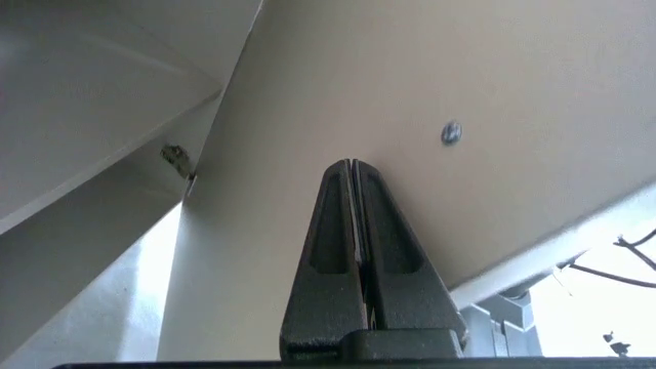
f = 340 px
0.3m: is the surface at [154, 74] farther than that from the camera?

yes

